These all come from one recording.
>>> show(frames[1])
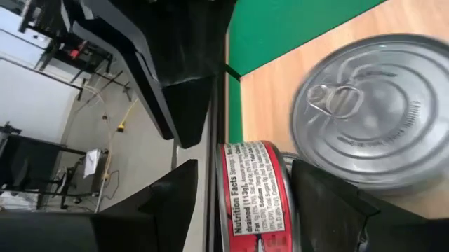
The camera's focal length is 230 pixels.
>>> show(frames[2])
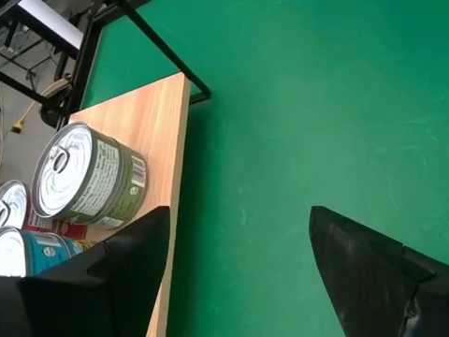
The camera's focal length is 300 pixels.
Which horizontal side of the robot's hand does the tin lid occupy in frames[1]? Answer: right
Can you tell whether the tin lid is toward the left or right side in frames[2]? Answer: left
